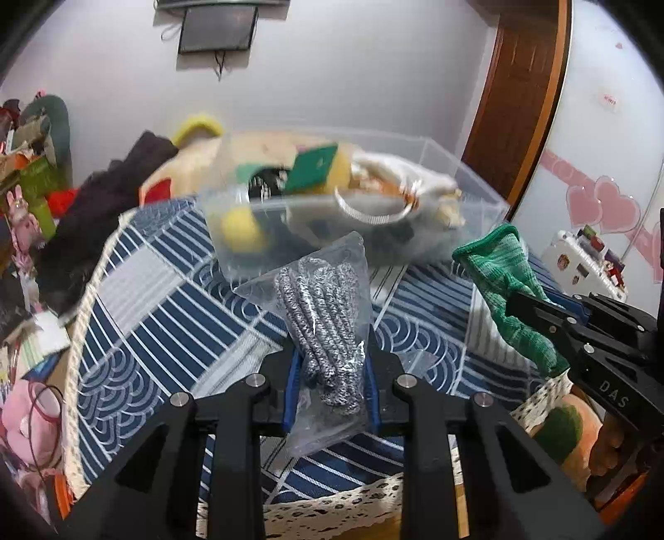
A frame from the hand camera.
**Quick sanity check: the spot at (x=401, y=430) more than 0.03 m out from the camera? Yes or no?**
yes

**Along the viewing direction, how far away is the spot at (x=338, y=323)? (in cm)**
roughly 10.6 cm

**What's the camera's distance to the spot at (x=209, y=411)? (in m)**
roughly 0.067 m

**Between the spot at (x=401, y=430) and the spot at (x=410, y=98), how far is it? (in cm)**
roughly 203.5 cm

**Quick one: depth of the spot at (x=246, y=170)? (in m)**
roughly 0.275 m

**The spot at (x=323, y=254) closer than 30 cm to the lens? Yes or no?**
yes

